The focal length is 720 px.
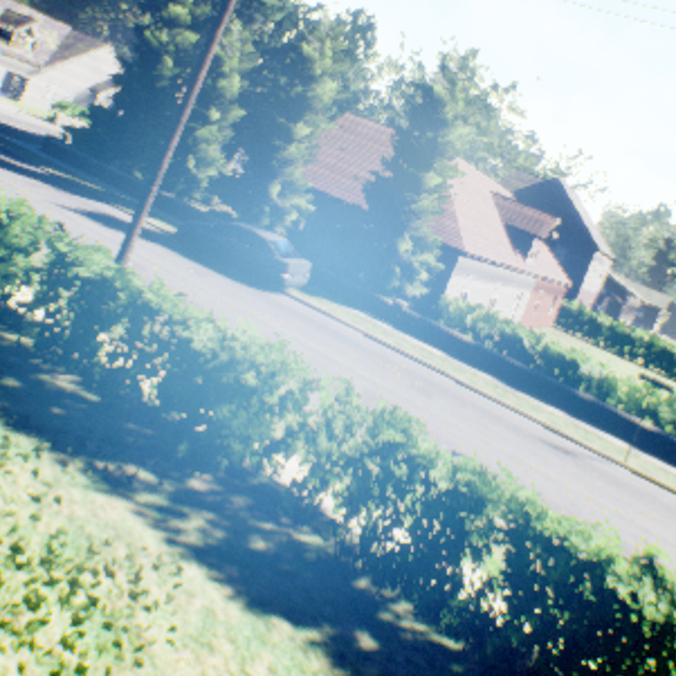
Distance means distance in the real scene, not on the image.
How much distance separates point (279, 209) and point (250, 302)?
32.3 feet

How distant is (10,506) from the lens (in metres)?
8.11

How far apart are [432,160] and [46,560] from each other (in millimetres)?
22700

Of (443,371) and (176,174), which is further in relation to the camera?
(176,174)

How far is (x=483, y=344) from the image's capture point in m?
25.2

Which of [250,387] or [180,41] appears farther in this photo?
[180,41]

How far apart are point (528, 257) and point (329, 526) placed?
34780 millimetres

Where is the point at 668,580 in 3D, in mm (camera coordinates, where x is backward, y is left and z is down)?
(-8038, -3547, 2500)

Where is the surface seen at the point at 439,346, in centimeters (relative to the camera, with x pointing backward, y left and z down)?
(-2583, -365, 15)

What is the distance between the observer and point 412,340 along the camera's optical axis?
82.4ft

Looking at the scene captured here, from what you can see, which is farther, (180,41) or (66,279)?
(180,41)

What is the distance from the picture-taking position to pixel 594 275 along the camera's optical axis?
60.1 meters

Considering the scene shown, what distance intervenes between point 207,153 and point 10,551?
2748cm

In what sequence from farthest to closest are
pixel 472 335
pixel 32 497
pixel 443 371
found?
pixel 472 335
pixel 443 371
pixel 32 497

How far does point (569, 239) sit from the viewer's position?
5719 centimetres

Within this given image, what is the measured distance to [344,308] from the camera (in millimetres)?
25840

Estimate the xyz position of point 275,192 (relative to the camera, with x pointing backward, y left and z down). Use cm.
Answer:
(-3018, 262, -632)

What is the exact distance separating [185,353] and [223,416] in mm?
1041

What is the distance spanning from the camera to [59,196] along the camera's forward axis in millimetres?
25762

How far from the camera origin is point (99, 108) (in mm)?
33195

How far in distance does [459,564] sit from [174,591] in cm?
352

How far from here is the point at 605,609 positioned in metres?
7.83

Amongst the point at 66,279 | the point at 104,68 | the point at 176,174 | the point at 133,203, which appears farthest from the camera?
the point at 104,68
